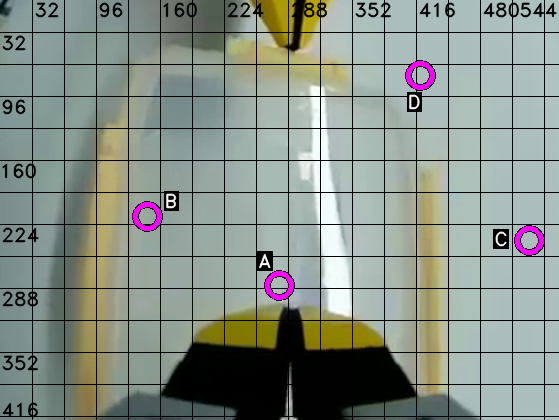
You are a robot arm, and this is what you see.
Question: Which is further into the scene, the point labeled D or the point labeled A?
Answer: the point labeled D

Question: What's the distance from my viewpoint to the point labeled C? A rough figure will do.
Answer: 0.29 metres

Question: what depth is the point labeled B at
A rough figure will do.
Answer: 0.20 metres

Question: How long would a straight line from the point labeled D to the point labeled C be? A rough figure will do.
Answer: 0.19 metres

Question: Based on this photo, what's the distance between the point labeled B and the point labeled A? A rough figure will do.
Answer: 0.08 metres

